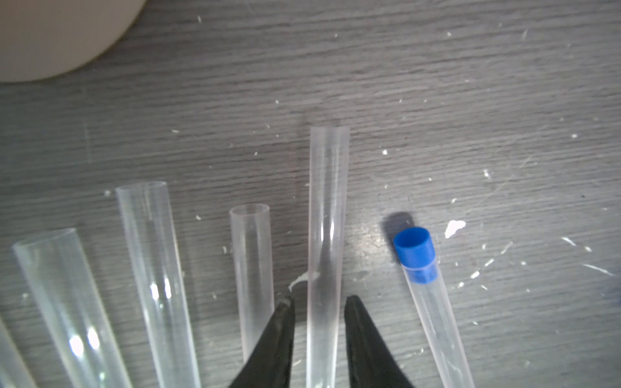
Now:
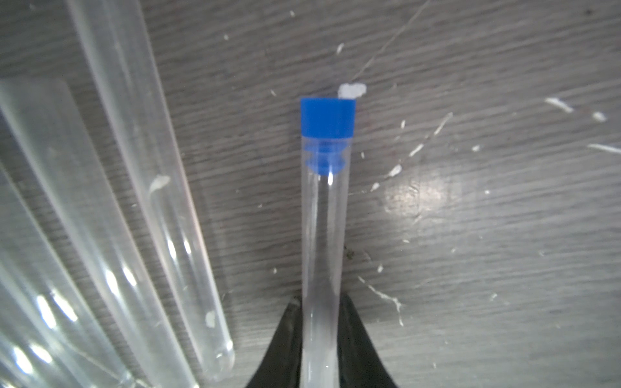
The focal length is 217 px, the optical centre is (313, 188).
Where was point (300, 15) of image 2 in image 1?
[434, 180]
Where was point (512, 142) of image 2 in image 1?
[543, 260]
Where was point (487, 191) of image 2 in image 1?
[528, 290]
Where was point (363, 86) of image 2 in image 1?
[464, 223]
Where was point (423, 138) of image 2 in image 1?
[494, 255]
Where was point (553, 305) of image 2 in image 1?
[563, 369]
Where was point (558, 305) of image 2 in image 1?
[566, 369]
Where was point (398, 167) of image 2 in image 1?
[477, 272]
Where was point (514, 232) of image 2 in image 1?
[542, 317]
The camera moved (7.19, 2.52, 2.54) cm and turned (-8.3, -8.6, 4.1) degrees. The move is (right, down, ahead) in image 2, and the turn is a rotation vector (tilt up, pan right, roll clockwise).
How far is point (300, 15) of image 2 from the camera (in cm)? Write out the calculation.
In image 1: (434, 180)
Lens distortion: small, but non-square pixels can throw off triangulation
Estimated depth ≈ 6.2 cm
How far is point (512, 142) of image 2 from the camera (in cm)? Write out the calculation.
In image 1: (543, 260)
Lens distortion: small
With the camera's turn undone = (543, 260) rotated by (8.3, 8.6, -4.1) degrees = (620, 217)
Disparity in x = 620 − 512 = 108 px
Pixels from centre = 620 − 313 = 307 px
Depth = (focal length × move right − pixels from centre × move ahead) ÷ disparity = (217 × 7.19 − 307 × 2.54) ÷ 108 = (1560.23 − 779.78) ÷ 108 = 780.45 ÷ 108 = 7.2 cm
